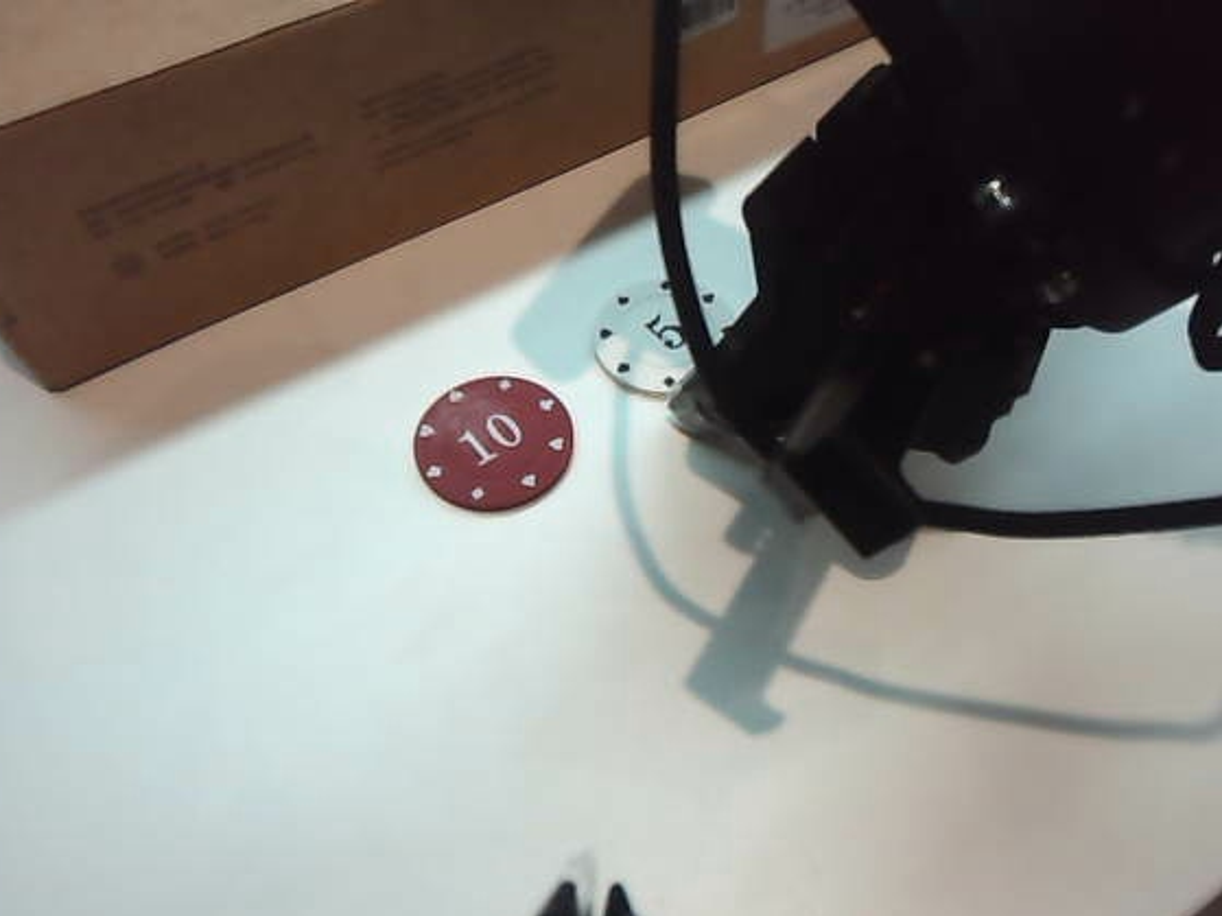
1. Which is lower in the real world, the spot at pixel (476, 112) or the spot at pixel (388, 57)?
It's the spot at pixel (476, 112).
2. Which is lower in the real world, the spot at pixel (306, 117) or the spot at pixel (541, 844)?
It's the spot at pixel (541, 844).
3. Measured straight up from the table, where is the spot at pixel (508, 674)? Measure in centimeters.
It's 0.0 cm up.
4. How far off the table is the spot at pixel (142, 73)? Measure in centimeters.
It's 6.6 cm up.
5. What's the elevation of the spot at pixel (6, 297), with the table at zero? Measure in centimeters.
It's 3.0 cm up.
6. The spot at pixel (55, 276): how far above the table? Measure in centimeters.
It's 3.1 cm up.
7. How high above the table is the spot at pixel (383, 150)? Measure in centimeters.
It's 2.9 cm up.
